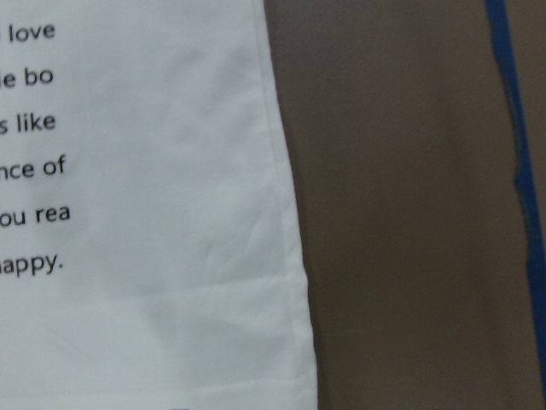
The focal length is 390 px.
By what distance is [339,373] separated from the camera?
18.2 centimetres

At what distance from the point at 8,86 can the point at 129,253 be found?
0.315 feet

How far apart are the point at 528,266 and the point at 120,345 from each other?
0.192m

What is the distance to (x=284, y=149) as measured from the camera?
18.4 cm

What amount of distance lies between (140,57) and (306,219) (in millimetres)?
109

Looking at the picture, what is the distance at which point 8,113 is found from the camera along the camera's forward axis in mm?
182

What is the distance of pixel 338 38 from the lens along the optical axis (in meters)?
0.188

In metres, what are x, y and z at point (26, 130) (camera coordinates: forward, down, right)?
(0.182, -0.034, -0.115)

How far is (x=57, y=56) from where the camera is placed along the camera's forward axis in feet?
0.604

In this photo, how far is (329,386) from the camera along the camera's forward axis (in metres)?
0.182

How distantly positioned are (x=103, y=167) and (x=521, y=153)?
0.196m

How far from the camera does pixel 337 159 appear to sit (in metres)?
0.186

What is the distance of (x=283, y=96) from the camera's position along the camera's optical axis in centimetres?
18.7

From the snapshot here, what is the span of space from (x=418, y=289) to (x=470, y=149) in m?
0.070

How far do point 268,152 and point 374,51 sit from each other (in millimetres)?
70

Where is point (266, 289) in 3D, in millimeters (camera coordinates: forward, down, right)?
(181, 39, -3)

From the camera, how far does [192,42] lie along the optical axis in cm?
18.4

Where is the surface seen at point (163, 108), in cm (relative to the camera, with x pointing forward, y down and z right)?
(18.4, -4.5, -5.2)
